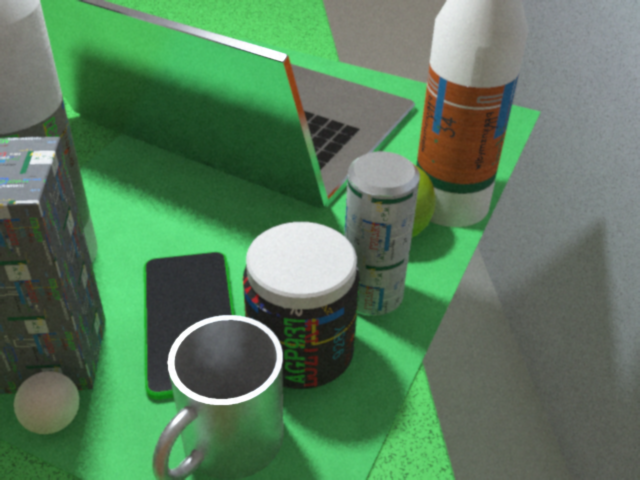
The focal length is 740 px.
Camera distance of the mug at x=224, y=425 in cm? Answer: 45.9
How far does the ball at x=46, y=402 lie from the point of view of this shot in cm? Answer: 49.9
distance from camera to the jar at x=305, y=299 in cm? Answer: 49.2
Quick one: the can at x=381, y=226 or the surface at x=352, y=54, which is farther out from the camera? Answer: surface at x=352, y=54
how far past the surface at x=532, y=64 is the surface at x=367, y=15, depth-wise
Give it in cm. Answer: 119.5
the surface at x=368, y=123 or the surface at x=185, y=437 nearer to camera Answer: surface at x=185, y=437
